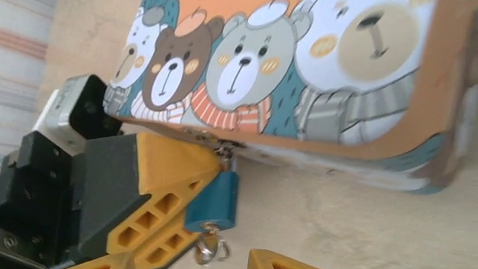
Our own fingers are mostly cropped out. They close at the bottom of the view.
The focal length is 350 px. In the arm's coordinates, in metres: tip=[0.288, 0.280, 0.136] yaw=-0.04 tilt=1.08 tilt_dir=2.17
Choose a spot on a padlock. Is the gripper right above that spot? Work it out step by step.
Padlock: pixel (215, 201)
Where the gripper would land: (381, 261)
Gap right in the image ≈ -0.035 m
Gap up in the image ≈ 0.026 m
Image right, in the arm's axes = (cos(yaw), sin(yaw)) = (cos(-0.04), sin(-0.04)) = (0.999, -0.040)
Image up, in the arm's axes = (-sin(yaw), cos(yaw)) = (0.040, 0.999)
Move = gap right * image right + gap up * image up = -0.035 * (0.999, -0.040) + 0.026 * (0.040, 0.999) = (-0.034, 0.027) m
New position = tip + move = (0.288, 0.280) + (-0.034, 0.027) = (0.254, 0.307) m
Distance to move = sqrt((-0.034)^2 + 0.027^2) = 0.043 m
Lined up (within 0.02 m)? 0.043 >= 0.02, so no
